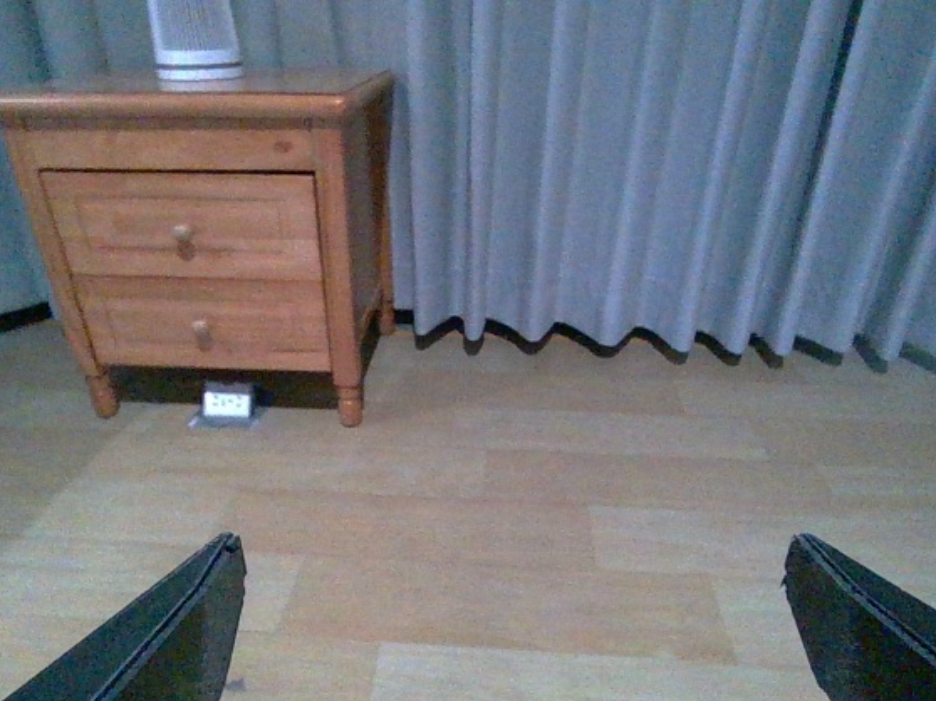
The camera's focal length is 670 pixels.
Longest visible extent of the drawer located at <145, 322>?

0.359 metres

